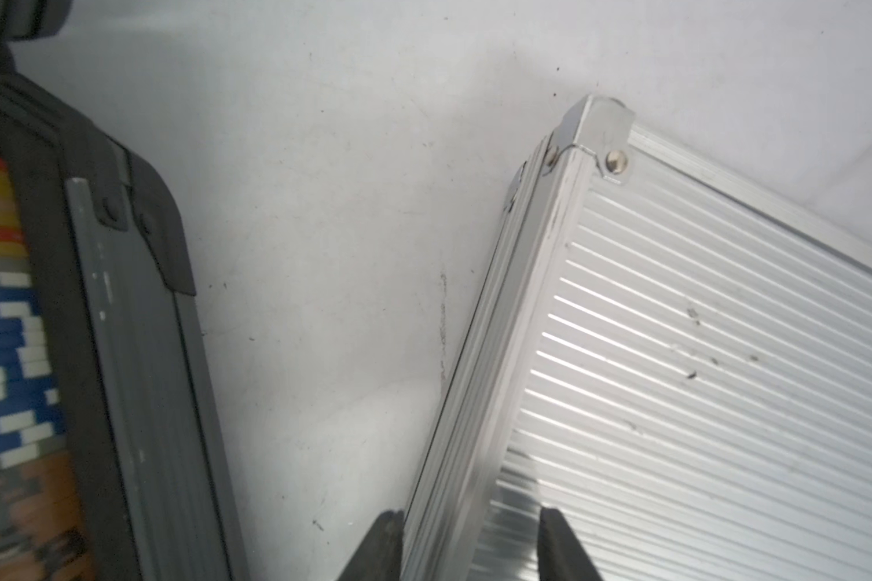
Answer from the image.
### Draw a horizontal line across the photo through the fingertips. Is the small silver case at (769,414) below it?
No.

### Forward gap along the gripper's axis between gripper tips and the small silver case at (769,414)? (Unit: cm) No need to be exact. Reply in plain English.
For the fingertips to be even with the small silver case at (769,414), the arm must advance 3 centimeters.

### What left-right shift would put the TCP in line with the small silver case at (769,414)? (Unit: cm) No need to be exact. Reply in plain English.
Lining my fingers up with the small silver case at (769,414) takes a sideways move of 9 centimeters to the right.

